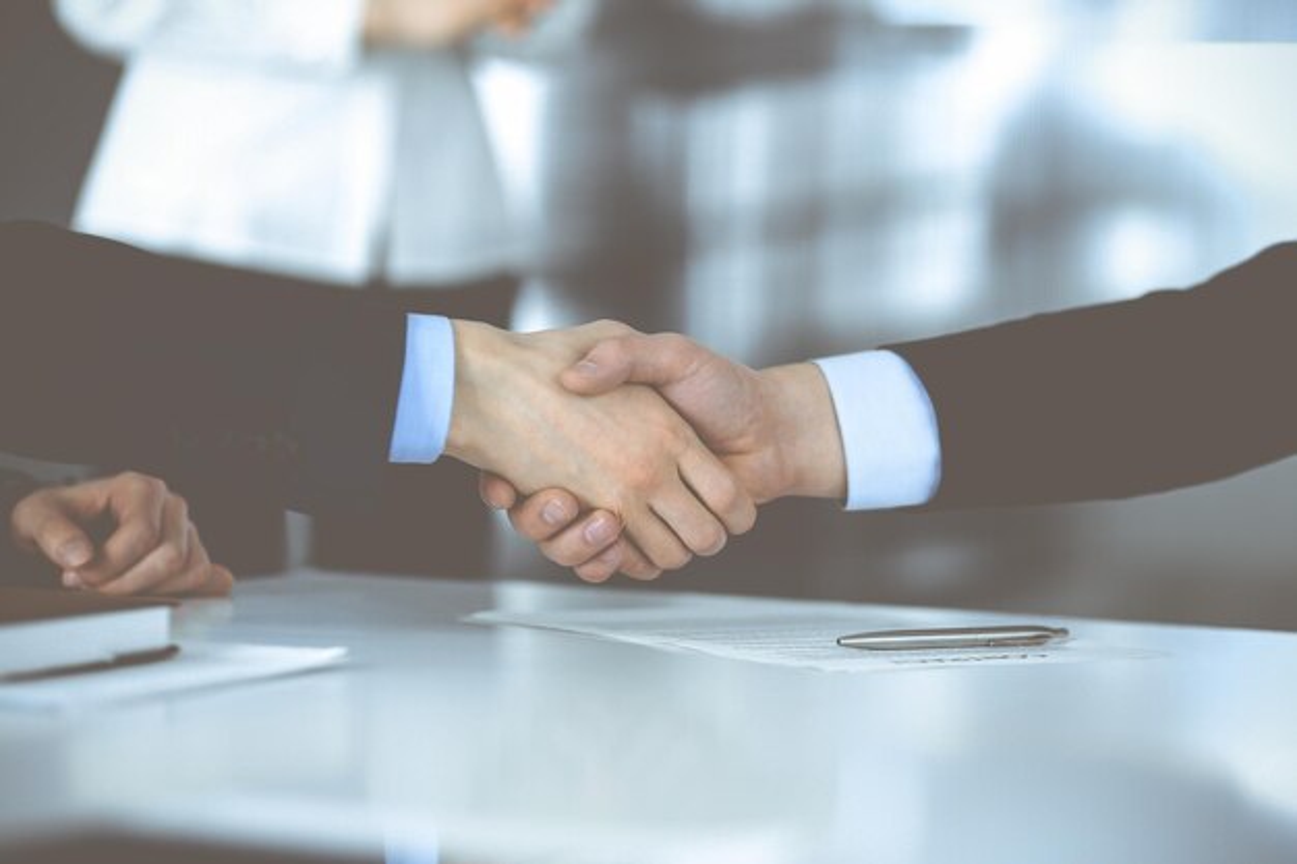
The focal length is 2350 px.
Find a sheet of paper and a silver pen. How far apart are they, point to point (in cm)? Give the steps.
Sheet of paper: at (790, 632), depth ≈ 123.6 cm
Silver pen: at (956, 639), depth ≈ 116.7 cm
Offset in the image plane ≈ 7.8 cm
Depth offset = 123.6 - 116.7 = 6.9 cm
Total distance = √(offset in the image plane² + depth offset²) = √(7.8² + 6.9²) = 10.4 cm
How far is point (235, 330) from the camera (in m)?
1.256
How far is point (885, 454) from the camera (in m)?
1.408
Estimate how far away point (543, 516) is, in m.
1.348
